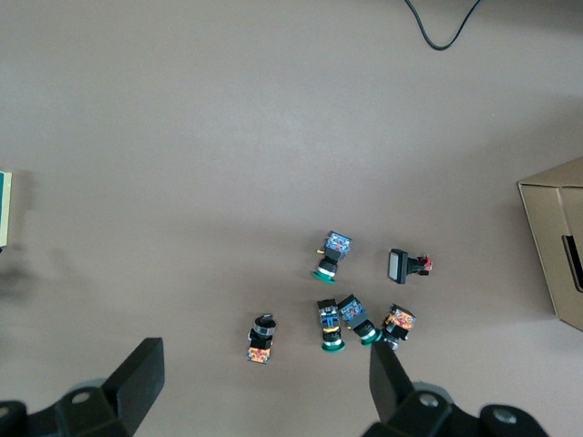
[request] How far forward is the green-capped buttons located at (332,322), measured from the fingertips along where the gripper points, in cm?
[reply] 37.4 cm.
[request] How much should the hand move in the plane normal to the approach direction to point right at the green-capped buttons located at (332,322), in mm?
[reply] Right: 74 mm / down: 146 mm.
